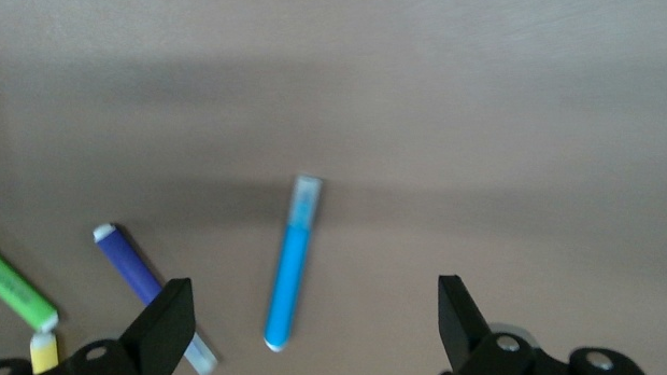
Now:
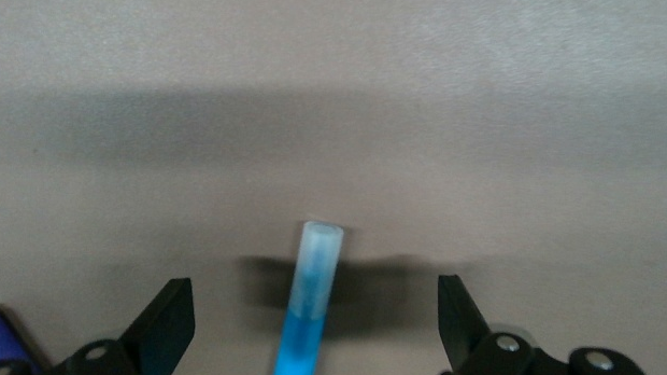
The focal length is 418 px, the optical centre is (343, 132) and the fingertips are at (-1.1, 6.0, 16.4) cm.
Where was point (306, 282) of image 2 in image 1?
[296, 207]
